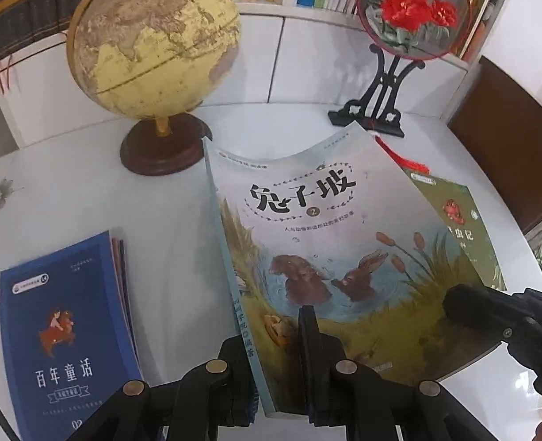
The camera's distance to the spot at pixel (x=171, y=193) comes out to 32.4 cm.
The camera's distance to the spot at pixel (x=395, y=192) comes out to 16.8 cm.
The camera's distance to the spot at pixel (x=307, y=393) comes out to 6.6 cm.
The camera's distance to the spot at pixel (x=309, y=118) comes out to 46.7 cm.
The camera's distance to the spot at pixel (x=279, y=421) comes out to 19.2 cm.
The camera's distance to the spot at pixel (x=89, y=270) comes out to 22.3 cm.
The camera's distance to the spot at pixel (x=192, y=310) comes out to 24.5 cm.
